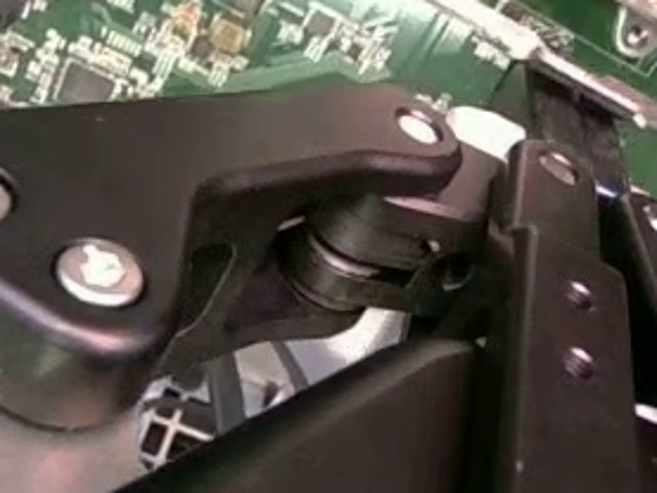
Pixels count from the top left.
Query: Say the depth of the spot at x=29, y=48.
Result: 0.219 m
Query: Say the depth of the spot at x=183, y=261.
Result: 0.079 m
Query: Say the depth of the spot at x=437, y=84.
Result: 0.208 m
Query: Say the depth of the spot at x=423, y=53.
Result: 0.204 m
